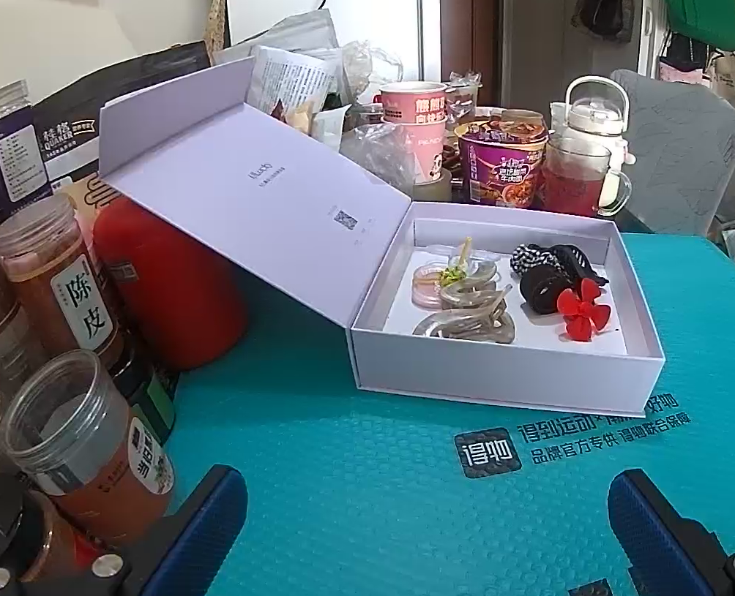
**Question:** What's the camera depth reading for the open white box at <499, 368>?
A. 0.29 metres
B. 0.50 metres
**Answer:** A

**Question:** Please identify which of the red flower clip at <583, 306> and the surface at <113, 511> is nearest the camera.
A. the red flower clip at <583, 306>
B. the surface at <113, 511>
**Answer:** B

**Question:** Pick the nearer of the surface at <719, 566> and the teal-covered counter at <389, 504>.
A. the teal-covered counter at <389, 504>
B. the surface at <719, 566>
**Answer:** B

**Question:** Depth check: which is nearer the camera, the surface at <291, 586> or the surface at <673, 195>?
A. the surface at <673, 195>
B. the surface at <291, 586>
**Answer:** B

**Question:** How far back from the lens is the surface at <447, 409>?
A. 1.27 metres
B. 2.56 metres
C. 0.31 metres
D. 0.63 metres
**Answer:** C

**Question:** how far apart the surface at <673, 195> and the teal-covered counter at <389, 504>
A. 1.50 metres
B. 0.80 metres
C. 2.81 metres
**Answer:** B

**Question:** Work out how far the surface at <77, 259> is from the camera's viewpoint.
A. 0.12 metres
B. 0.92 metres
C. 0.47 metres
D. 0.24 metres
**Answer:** D

